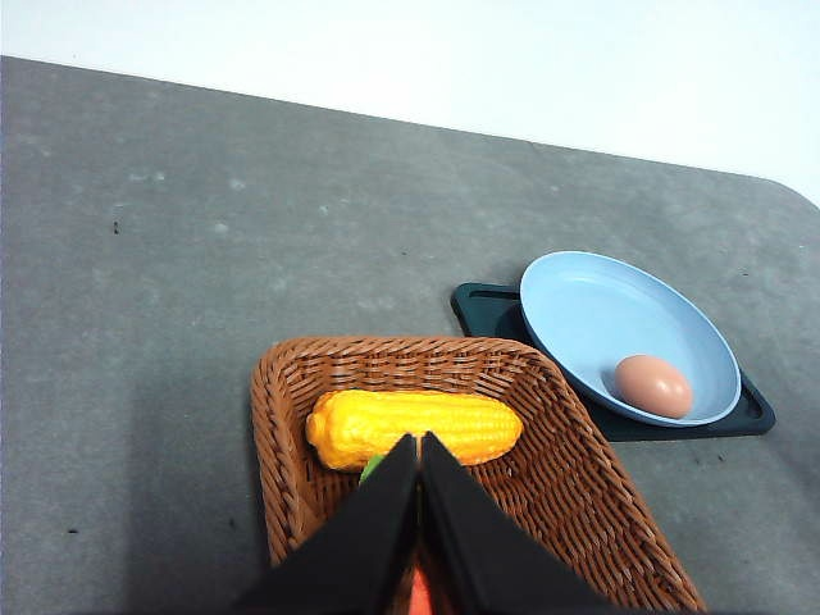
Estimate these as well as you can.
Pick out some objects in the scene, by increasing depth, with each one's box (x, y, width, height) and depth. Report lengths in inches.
- yellow corn: [306, 390, 217, 82], 12.1 in
- brown wicker basket: [251, 337, 454, 273], 13.8 in
- brown egg: [615, 355, 78, 64], 18.0 in
- black tray: [451, 283, 325, 158], 20.3 in
- light blue plate: [520, 251, 221, 176], 22.1 in

